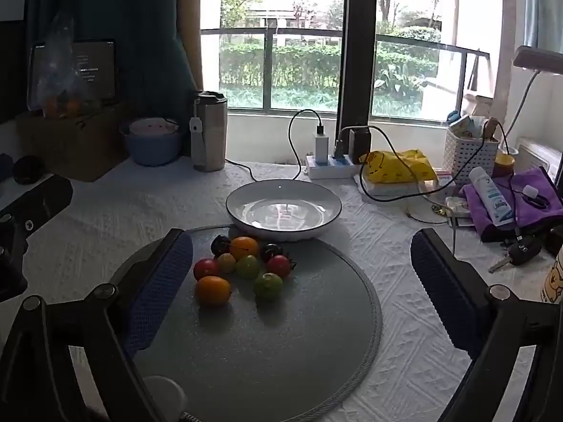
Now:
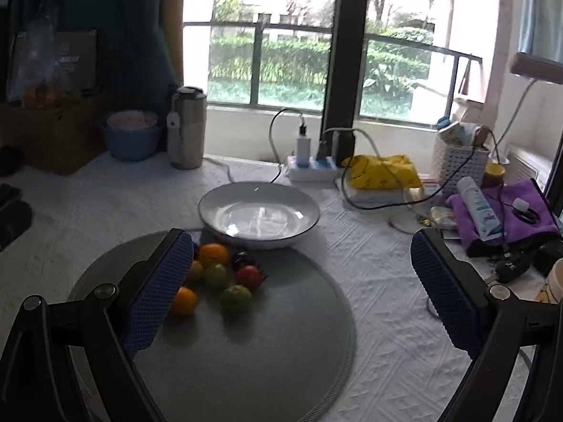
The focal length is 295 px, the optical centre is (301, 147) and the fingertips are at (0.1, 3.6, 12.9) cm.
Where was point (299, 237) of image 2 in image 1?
[323, 229]
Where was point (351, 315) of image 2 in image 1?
[377, 297]
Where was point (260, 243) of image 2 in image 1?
[286, 235]
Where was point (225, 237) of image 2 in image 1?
[254, 231]
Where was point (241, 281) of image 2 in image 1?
[271, 270]
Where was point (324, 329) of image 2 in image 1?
[351, 312]
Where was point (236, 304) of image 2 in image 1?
[267, 291]
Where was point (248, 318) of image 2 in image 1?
[279, 304]
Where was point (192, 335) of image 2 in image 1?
[227, 322]
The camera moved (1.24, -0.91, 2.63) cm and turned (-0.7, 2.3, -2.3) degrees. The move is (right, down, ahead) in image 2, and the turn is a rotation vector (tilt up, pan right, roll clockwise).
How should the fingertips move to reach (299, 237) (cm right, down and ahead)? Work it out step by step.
Same point in image 1: (323, 229)
Lens distortion: too large to triangulate
Estimated depth ≈ 36.0 cm
Right of the camera ≈ -0.2 cm
Down from the camera ≈ 11.4 cm
From the fingertips = (right, down, depth) - fingertips = (-0.2, 11.4, 36.0) - (0.1, 3.6, 12.9) = (-0.3, 7.8, 23.1) cm
Between the fingers? no
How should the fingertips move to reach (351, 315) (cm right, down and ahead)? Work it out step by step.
Same point in image 1: (377, 297)
Lens distortion: too large to triangulate
Estimated depth ≈ 27.0 cm
Right of the camera ≈ 5.3 cm
Down from the camera ≈ 17.6 cm
From the fingertips = (right, down, depth) - fingertips = (5.3, 17.6, 27.0) - (0.1, 3.6, 12.9) = (5.2, 14.0, 14.1) cm
Between the fingers? no
